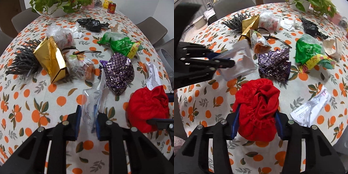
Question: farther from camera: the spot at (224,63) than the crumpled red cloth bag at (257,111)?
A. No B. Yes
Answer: B

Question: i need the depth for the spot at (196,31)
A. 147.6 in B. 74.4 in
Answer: B

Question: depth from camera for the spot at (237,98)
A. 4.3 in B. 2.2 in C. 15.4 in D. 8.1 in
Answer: A

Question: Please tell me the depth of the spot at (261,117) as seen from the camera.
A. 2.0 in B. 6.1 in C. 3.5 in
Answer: C

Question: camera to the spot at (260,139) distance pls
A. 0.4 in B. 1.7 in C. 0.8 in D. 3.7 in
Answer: D

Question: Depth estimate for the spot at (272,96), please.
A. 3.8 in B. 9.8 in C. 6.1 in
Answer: A

